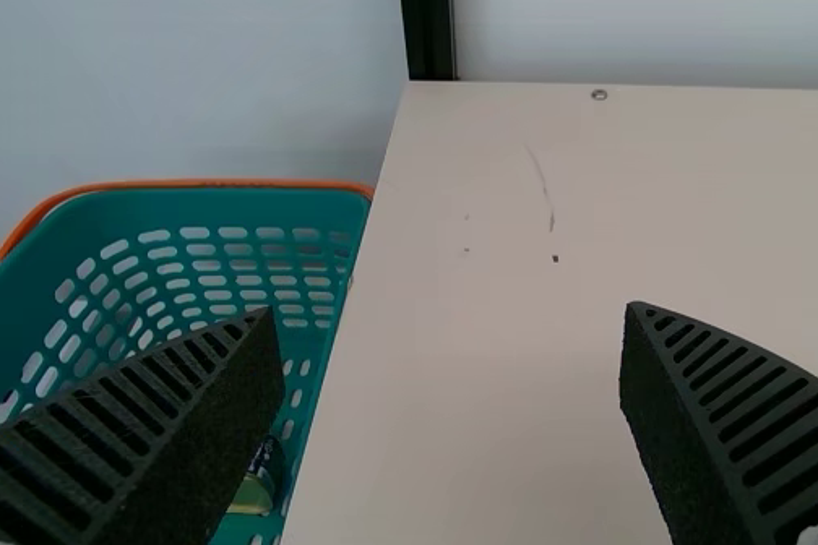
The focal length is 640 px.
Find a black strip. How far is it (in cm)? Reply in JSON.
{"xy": [434, 52], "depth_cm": 54.5}
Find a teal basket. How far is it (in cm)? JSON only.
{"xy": [124, 271], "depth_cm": 55.0}
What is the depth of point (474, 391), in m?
0.341
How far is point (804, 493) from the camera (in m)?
0.081
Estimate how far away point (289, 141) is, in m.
0.669
